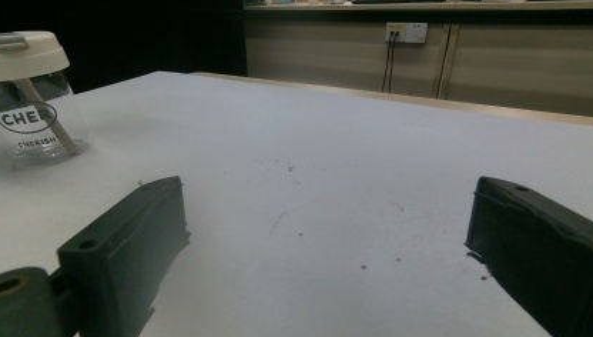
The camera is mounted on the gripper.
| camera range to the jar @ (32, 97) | 274 mm |
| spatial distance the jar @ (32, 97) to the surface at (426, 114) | 413 mm |
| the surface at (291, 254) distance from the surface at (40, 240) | 169 mm |
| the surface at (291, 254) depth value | 187 mm |
